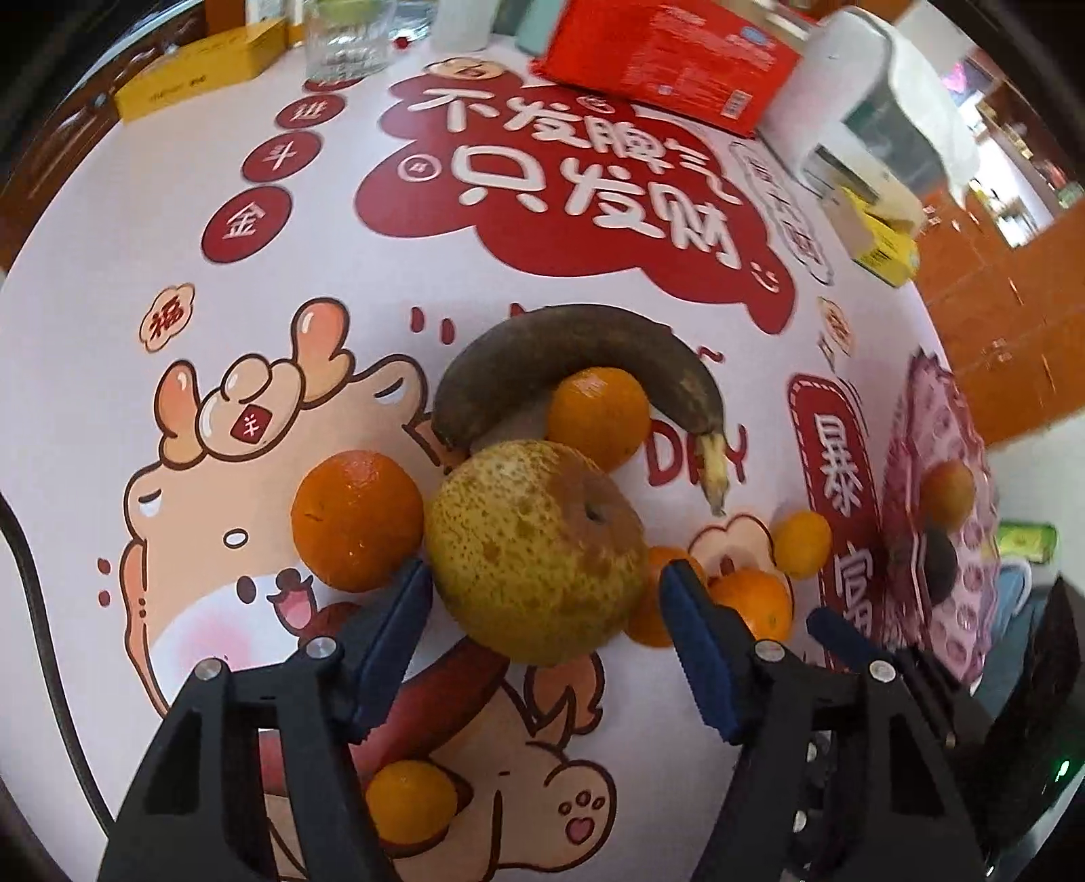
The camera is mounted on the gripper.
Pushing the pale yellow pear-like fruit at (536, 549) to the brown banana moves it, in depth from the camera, farther
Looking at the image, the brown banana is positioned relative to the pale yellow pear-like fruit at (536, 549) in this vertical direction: up.
